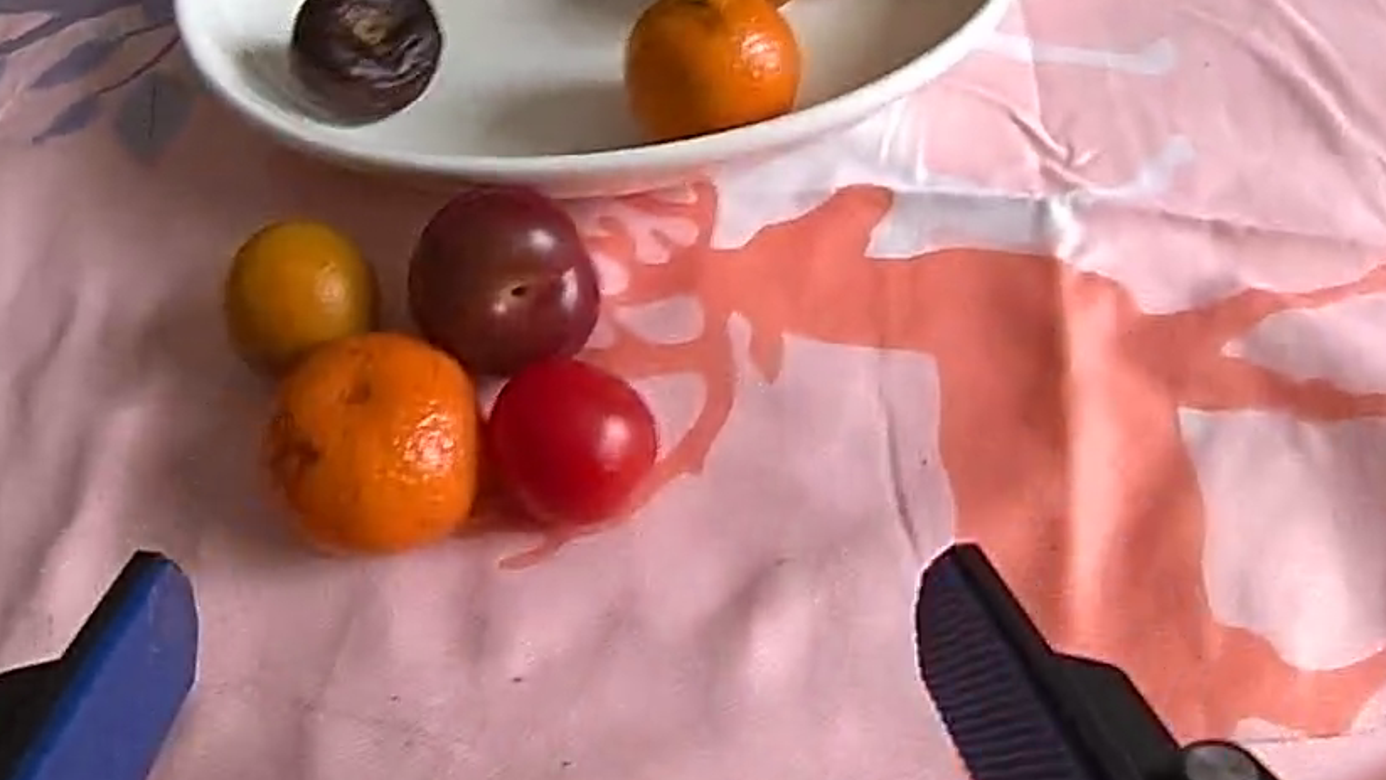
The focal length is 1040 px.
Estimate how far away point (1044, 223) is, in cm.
22.4
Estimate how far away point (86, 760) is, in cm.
8.2
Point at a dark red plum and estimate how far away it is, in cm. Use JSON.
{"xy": [501, 282], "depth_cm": 20.1}
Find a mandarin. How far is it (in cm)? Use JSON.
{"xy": [374, 442], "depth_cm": 18.3}
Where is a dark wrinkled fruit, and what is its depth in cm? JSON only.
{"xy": [366, 49], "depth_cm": 26.1}
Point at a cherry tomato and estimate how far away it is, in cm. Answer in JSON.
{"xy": [573, 442], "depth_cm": 18.6}
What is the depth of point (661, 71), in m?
0.224
